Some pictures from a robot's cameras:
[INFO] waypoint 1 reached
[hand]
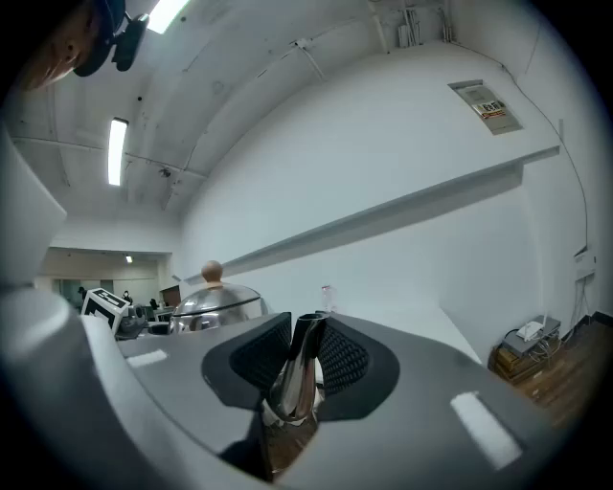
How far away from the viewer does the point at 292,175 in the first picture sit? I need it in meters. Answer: 1.16
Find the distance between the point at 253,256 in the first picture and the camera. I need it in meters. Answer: 1.49
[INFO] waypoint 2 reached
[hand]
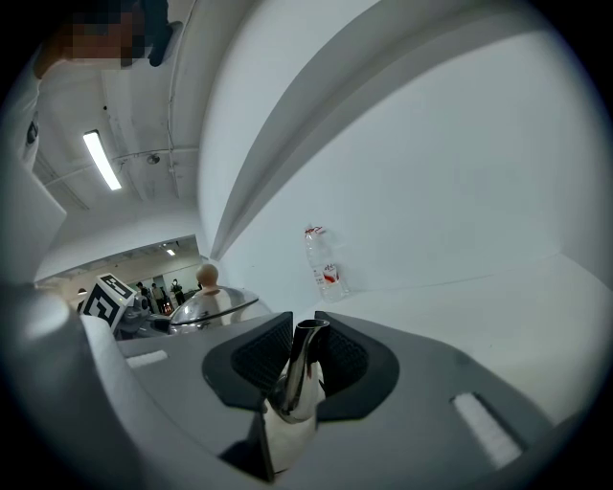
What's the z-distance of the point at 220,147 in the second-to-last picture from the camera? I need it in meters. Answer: 1.69
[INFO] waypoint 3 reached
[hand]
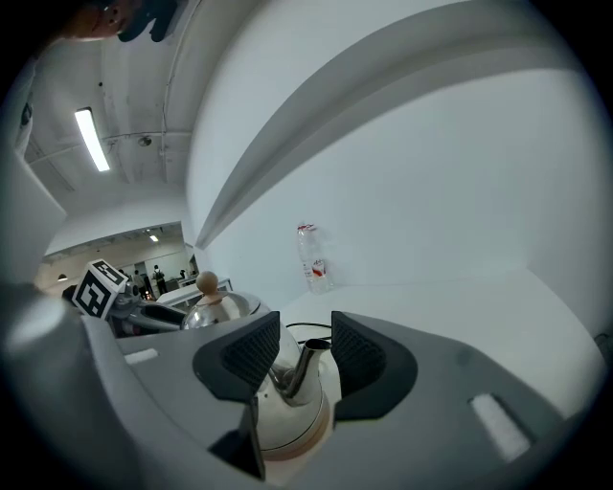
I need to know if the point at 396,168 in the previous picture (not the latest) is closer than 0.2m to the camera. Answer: no
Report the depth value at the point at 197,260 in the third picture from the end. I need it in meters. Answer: 1.98
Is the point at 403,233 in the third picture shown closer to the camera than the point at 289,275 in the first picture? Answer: yes
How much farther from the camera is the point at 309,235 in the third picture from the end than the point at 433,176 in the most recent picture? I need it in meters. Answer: 0.91
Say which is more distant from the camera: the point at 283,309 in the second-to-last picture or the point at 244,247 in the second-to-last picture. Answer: point at 244,247 in the second-to-last picture
